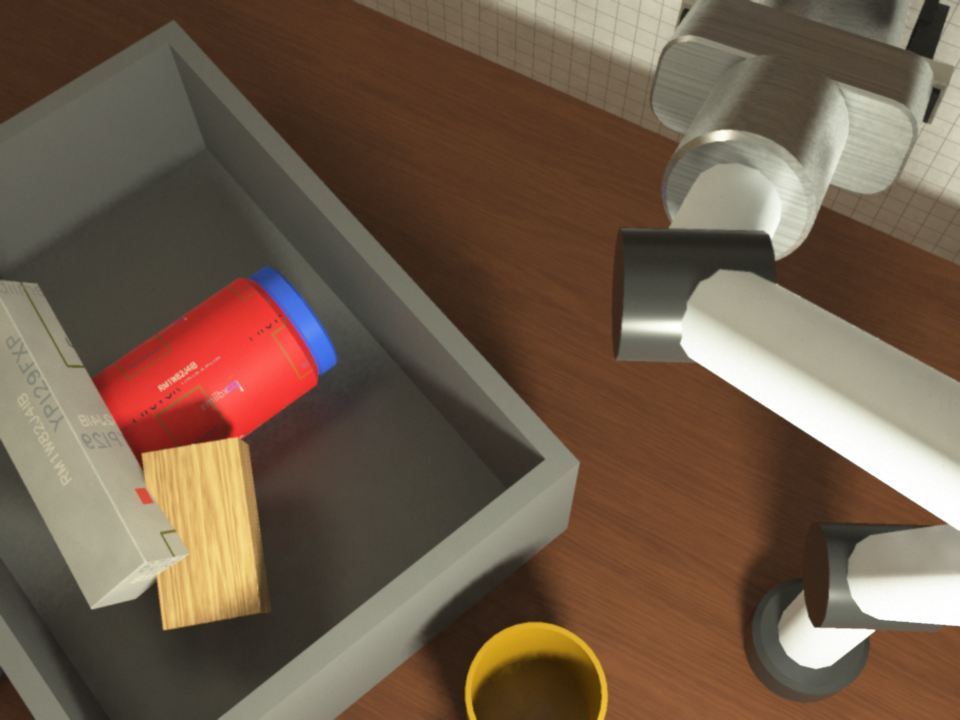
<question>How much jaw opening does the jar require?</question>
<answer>About 0.082 meters.</answer>
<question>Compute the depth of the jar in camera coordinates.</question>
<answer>About 0.734 meters.</answer>
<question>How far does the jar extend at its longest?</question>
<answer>About 0.134 meters.</answer>
